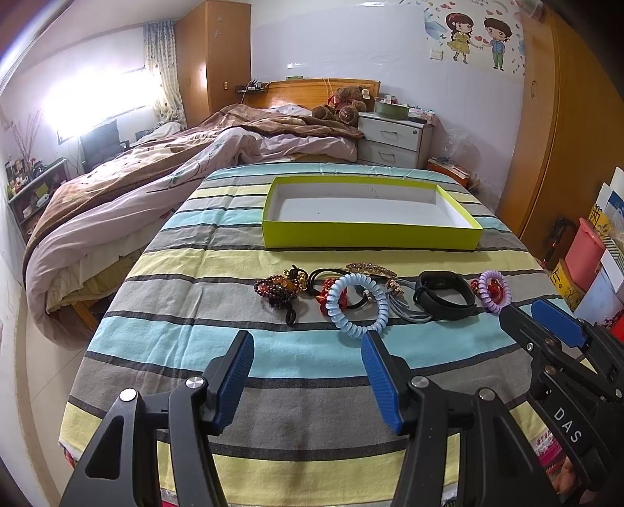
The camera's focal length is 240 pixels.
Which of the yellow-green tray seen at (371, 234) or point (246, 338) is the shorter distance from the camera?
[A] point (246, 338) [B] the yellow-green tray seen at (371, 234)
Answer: [A] point (246, 338)
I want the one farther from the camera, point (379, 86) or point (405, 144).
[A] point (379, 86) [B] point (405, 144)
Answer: [A] point (379, 86)
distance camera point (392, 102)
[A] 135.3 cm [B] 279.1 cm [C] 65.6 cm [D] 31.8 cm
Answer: [A] 135.3 cm
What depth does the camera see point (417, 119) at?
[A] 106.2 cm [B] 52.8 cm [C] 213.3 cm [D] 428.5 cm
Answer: [A] 106.2 cm
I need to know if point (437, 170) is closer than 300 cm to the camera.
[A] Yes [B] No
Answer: [A] Yes
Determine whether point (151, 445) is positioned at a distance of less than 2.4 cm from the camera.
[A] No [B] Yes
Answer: [A] No
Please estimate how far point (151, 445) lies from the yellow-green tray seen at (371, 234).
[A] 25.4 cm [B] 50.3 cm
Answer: [A] 25.4 cm
